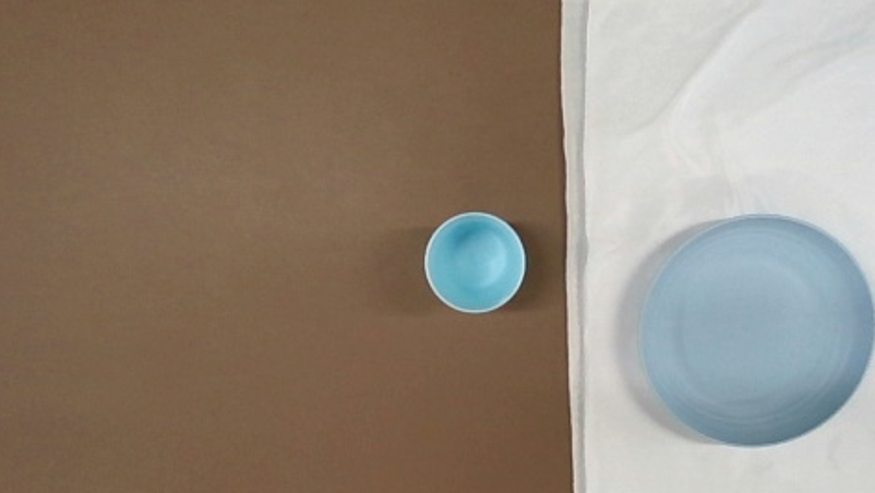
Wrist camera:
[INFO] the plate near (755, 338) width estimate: 195 mm
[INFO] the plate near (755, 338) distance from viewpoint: 620 mm
